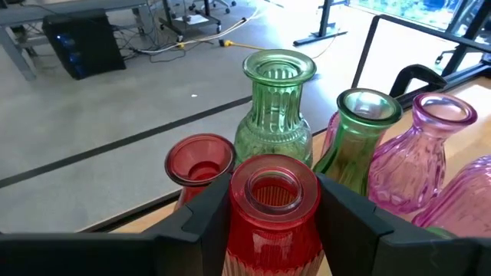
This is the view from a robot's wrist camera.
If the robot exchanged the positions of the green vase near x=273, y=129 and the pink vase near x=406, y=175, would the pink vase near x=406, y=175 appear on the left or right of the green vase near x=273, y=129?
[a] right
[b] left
b
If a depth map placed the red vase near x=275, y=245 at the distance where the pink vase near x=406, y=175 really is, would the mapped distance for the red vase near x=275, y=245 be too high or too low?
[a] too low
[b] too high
b
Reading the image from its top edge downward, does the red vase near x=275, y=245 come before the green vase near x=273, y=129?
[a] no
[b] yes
a
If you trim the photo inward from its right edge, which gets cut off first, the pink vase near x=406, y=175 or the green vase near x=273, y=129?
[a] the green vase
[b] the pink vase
b
